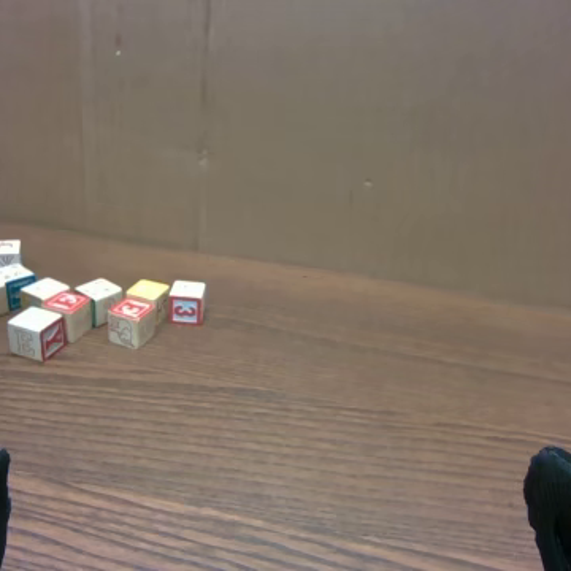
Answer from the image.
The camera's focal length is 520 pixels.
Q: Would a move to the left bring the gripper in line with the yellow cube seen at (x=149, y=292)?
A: Yes.
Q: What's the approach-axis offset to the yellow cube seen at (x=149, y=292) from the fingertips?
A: Approx. 349 mm.
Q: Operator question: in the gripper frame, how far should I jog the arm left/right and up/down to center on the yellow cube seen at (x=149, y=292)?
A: 121 mm to the left, 130 mm down.
